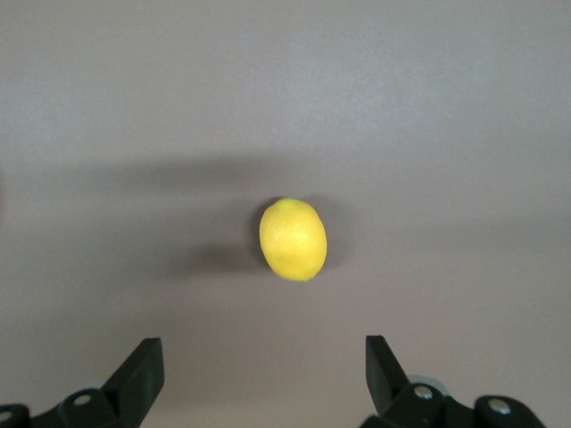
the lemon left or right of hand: Right
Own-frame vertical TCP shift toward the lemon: Up
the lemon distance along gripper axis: 0.15 m
